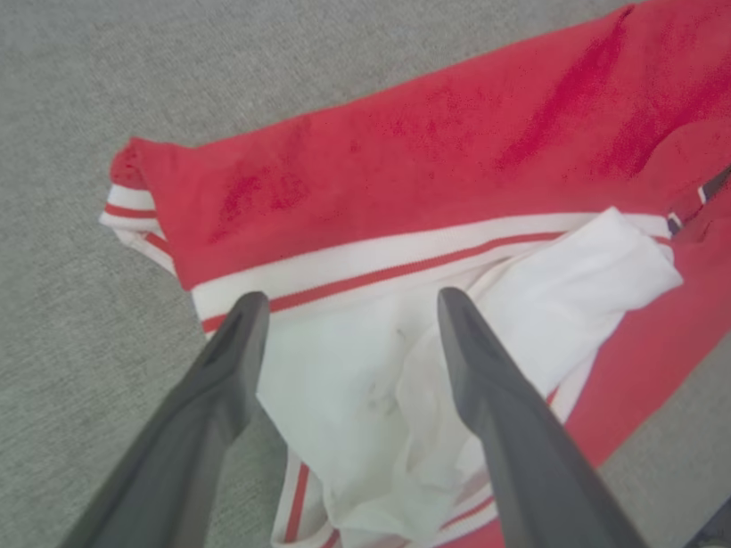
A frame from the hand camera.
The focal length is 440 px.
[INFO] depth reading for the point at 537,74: 19.0 cm.
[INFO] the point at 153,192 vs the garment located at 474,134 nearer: The point at 153,192.
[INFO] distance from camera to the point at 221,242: 15.1 cm.
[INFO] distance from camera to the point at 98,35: 18.5 cm.
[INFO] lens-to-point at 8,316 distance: 15.0 cm.
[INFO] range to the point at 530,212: 17.4 cm.
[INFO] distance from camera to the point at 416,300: 15.2 cm.
